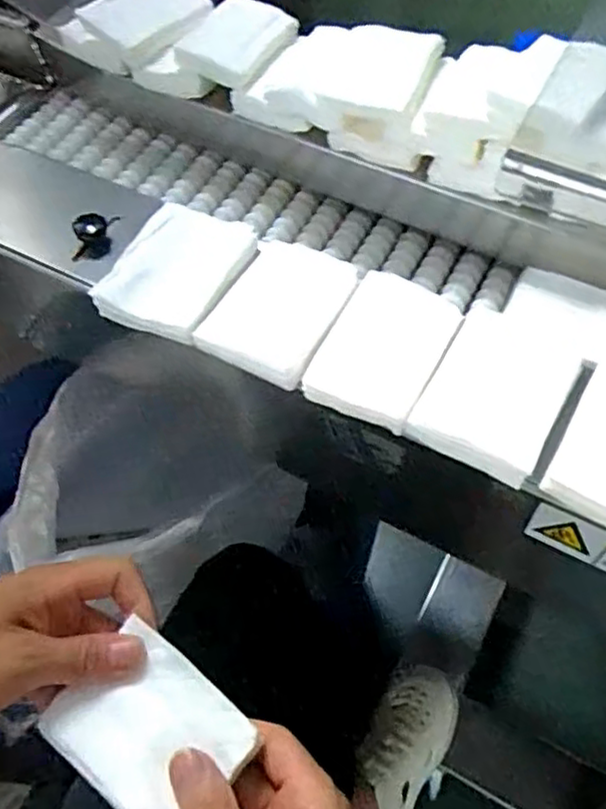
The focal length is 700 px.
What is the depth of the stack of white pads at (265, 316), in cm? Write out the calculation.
Endpoints: (310, 248), (240, 369)
Real size ≈ 9.1 cm
Apparent size = √((310 − 240)² + (369 − 248)²) = 140 px
Depth = focal length × real size ÷ apparent size = 700 × 9.1 ÷ 140 = 45.5 cm
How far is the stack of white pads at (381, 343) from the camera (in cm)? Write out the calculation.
Endpoints: (416, 284), (344, 415)
Real size ≈ 9.3 cm
Apparent size = √((416 − 344)² + (415 − 284)²) = 149 px
Depth = focal length × real size ÷ apparent size = 700 × 9.3 ÷ 149 = 43.7 cm
